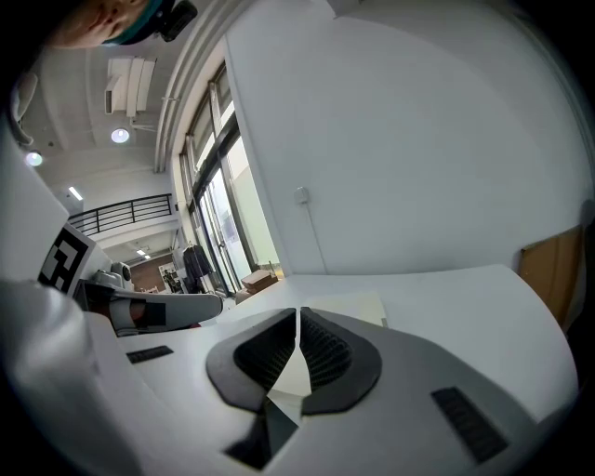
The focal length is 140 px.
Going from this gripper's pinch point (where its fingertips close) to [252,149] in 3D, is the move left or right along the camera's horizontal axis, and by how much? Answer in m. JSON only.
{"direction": "left", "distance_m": 0.350}

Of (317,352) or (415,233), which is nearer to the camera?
(317,352)

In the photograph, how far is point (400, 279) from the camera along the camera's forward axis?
0.485 m

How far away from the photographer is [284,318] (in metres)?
0.092

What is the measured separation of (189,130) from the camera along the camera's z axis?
274.3cm

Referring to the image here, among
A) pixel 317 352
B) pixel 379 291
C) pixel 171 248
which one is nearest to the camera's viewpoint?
pixel 317 352

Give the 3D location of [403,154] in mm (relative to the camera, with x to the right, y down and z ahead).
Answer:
(469, -370, 477)

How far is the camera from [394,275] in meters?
0.530

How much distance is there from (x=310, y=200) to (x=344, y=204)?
20.8 centimetres

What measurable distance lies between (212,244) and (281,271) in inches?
92.76

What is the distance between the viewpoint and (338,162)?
26.09 inches

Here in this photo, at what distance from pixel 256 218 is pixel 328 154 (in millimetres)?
1243

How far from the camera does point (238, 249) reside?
2.128 meters

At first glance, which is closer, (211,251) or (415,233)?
(415,233)

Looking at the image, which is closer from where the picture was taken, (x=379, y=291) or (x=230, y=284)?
(x=379, y=291)

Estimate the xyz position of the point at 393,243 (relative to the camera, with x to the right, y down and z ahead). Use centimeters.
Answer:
(46.3, 2.1, 59.2)

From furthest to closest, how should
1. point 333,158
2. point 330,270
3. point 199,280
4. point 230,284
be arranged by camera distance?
1. point 199,280
2. point 230,284
3. point 330,270
4. point 333,158

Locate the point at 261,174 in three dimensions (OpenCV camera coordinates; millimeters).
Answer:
(-269, -499, 1013)

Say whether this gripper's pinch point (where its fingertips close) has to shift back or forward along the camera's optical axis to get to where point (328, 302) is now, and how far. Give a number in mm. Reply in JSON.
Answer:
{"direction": "forward", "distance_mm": 317}

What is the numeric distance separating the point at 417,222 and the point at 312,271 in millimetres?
679

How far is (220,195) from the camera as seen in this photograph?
213.1cm

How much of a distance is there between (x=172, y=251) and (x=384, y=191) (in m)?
5.665

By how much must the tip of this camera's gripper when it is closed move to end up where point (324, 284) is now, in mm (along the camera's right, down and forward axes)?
(157, 187, 609)

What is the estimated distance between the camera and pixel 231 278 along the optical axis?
258.6 centimetres

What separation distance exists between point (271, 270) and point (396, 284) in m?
1.110

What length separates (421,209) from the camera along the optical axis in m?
0.487

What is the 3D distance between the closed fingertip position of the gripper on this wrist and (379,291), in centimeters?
50.8
